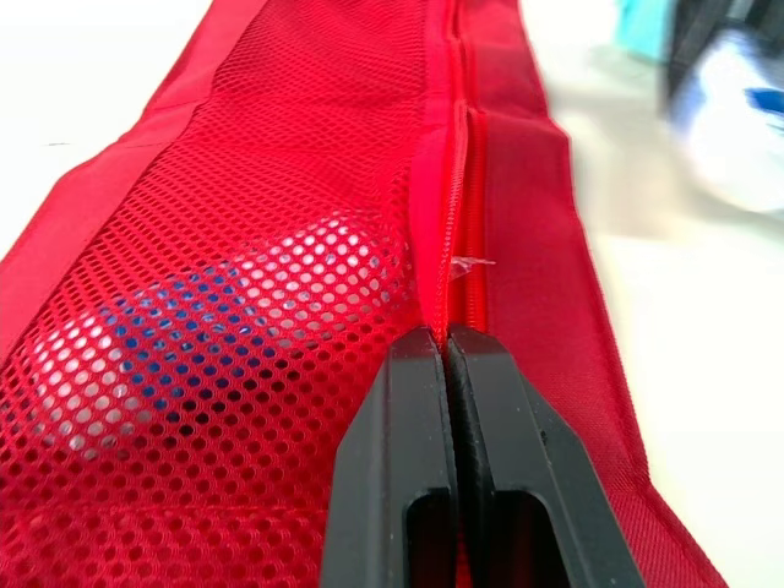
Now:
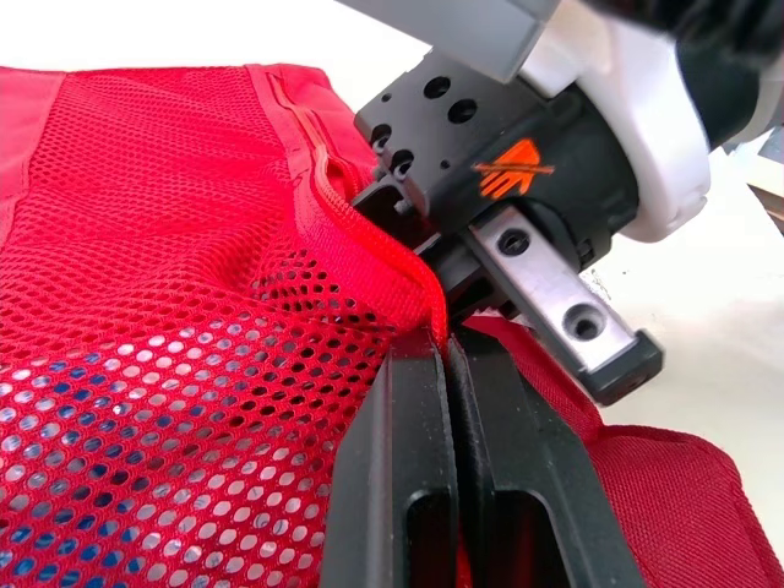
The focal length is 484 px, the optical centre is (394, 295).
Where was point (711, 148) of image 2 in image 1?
out of view
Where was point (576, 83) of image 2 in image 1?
out of view
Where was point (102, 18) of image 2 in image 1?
out of view
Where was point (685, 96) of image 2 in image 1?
out of view
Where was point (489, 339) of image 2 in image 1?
on the gripper
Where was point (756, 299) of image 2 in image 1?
out of view
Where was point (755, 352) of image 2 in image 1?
out of view
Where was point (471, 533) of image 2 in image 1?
on the gripper
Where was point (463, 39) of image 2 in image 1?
out of view
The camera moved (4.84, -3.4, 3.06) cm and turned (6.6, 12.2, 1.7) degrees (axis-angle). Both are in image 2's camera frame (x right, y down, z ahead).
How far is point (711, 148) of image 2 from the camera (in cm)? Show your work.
Match in image 1: out of view, so can't triangulate
Depth by eye ≈ 9.2 cm
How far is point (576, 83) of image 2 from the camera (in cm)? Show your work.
Match in image 1: out of view, so can't triangulate
Depth by eye ≈ 7.8 cm
